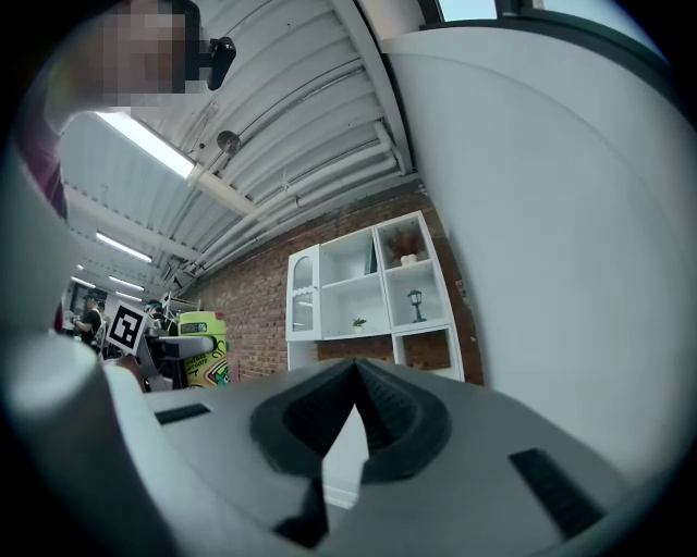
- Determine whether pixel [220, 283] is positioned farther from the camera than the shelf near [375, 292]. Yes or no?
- Yes.
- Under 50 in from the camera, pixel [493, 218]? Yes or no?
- Yes.
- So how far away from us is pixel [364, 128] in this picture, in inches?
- Approximately 49.1 in.
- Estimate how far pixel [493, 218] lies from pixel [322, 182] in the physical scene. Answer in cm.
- Approximately 142.9 cm.
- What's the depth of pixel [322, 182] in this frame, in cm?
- Approximately 143.5 cm.
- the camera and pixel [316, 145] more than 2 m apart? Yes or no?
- No.
